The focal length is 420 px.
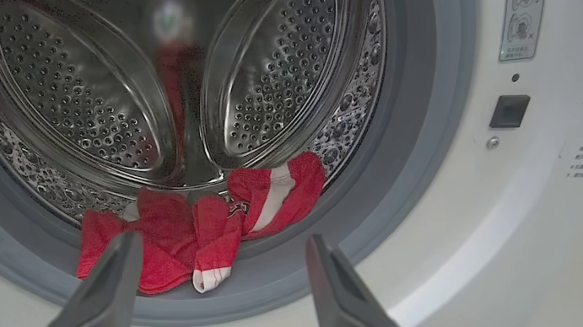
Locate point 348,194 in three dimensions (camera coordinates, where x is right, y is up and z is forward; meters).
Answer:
(0.041, -0.023, 0.310)

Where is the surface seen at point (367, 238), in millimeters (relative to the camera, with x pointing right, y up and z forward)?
(51, -53, 294)

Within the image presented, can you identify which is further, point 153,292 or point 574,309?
point 574,309

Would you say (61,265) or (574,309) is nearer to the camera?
(61,265)

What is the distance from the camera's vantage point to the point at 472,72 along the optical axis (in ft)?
0.831

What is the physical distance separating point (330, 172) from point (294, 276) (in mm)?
90

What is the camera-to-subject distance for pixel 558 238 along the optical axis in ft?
1.073

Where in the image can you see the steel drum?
(163, 50)

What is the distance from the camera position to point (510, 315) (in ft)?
1.195

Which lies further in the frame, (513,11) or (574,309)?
(574,309)

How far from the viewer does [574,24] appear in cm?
25.1

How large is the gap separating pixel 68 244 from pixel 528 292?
35.7 cm

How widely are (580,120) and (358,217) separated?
0.146m

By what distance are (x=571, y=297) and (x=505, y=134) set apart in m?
0.732

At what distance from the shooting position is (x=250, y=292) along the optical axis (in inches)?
11.49

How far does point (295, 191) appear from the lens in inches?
13.45

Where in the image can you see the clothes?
(273, 190)

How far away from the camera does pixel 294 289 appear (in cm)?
30.0

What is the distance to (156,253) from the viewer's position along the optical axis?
30.7 centimetres
